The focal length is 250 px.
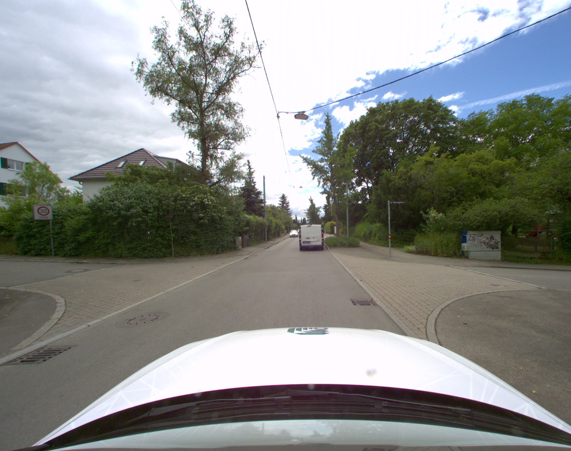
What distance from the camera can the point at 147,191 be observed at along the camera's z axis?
602 inches

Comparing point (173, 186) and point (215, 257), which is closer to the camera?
point (215, 257)

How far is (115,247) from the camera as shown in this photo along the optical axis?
15.5 meters

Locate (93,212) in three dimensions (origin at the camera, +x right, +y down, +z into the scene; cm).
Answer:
(-1126, -76, 1573)

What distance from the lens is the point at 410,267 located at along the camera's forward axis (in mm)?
10431

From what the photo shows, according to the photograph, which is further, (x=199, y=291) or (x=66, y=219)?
(x=66, y=219)

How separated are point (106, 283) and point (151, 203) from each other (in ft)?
23.9

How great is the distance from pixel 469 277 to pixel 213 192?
14910 mm

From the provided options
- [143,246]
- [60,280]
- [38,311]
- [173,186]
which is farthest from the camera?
[173,186]

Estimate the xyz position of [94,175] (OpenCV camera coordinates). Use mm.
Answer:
(-19174, -4906, 26975)

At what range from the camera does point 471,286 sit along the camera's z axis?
6.92 meters

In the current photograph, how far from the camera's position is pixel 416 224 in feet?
65.7

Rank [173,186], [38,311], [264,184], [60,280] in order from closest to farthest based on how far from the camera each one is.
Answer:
[38,311], [60,280], [173,186], [264,184]

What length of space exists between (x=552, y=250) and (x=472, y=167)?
729cm

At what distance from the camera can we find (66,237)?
1599 centimetres

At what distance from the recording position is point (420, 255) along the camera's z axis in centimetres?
1431

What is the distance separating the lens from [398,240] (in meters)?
19.6

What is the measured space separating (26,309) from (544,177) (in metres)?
24.8

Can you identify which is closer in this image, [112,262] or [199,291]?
[199,291]

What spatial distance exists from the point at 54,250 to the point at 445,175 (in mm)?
28678

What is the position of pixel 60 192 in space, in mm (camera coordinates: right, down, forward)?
(-22025, -3144, 26517)

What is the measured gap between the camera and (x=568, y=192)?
1550 centimetres

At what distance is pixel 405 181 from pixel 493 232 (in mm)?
7165
